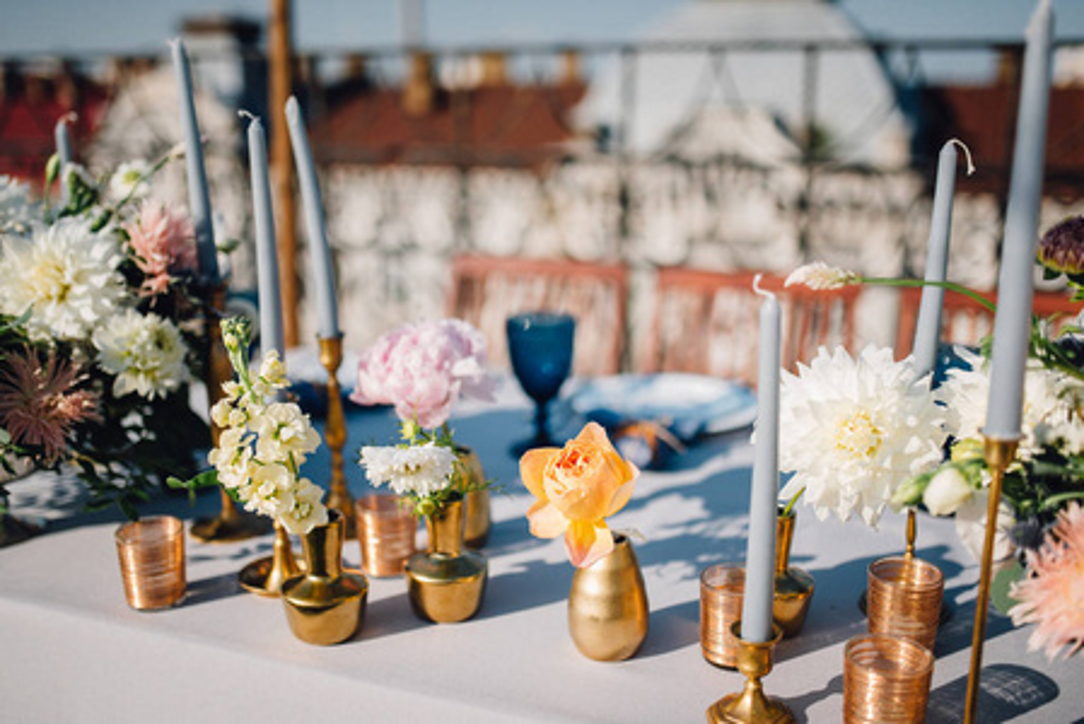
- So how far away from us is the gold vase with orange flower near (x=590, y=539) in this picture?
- ~936 mm.
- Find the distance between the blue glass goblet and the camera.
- ~1367 mm.
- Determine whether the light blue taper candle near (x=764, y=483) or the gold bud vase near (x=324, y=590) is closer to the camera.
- The light blue taper candle.
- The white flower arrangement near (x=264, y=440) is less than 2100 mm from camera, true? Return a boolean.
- True
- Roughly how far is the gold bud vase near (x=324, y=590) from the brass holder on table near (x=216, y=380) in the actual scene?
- ~299 mm.
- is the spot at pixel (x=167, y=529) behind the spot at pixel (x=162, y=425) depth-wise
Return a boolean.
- False
